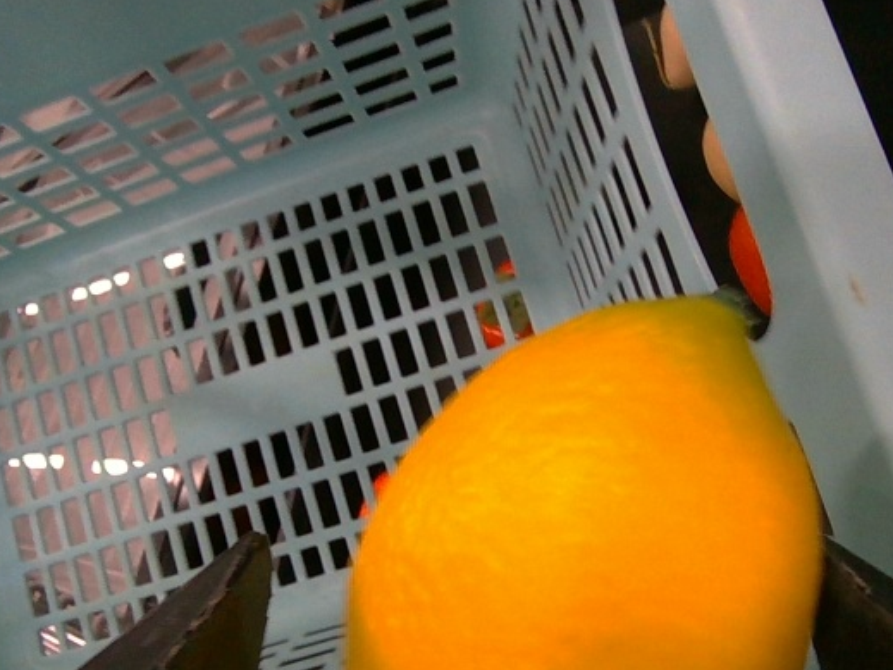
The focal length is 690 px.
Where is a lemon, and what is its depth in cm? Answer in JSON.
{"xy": [585, 552], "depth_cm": 7.5}
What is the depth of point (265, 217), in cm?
33.7
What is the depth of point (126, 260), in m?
0.341
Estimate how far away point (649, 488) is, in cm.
7.7
